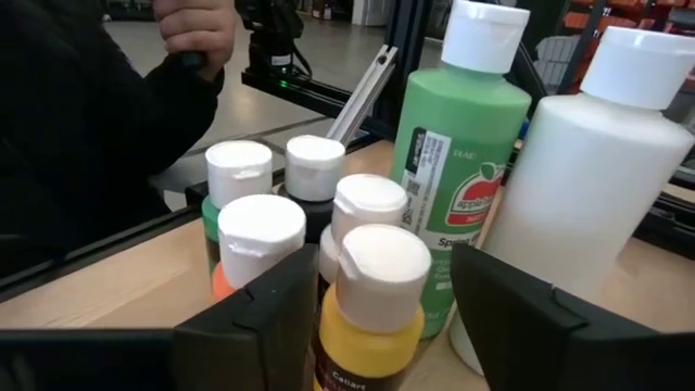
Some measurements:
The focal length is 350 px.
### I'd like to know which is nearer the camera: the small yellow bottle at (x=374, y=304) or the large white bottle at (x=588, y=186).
the small yellow bottle

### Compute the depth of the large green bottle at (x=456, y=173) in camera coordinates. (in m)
approximately 0.138 m

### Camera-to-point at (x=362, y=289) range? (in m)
approximately 0.095 m

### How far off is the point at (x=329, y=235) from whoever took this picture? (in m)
approximately 0.137 m

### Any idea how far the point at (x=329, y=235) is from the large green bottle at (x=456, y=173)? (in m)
approximately 0.055 m

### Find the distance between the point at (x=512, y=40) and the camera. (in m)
approximately 0.126 m

